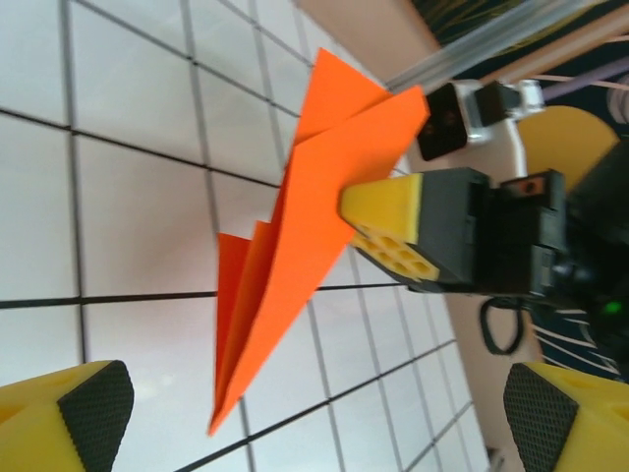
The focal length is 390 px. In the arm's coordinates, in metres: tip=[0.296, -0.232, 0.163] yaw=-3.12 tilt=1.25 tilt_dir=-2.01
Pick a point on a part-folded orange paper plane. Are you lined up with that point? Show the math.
Part-folded orange paper plane: pixel (357, 127)
Going straight down, the gripper lands at: (41, 421)
Error right in the picture ≈ 0.046 m
Error up in the picture ≈ 0.133 m
Picture right, in the arm's axes = (cos(yaw), sin(yaw)) = (cos(-3.12), sin(-3.12)) = (-1.000, -0.022)
Picture up, in the arm's axes = (-sin(yaw), cos(yaw)) = (0.022, -1.000)
Move = error right × picture right + error up × picture up = 0.046 × (-1.000, -0.022) + 0.133 × (0.022, -1.000) = (-0.043, -0.134) m
New position = tip + move = (0.296, -0.232) + (-0.043, -0.134) = (0.253, -0.366) m
Distance to move = √((-0.043)² + (-0.134)²) = 0.141 m
Lined up (within 0.02 m)? 0.141 ≥ 0.02, so no
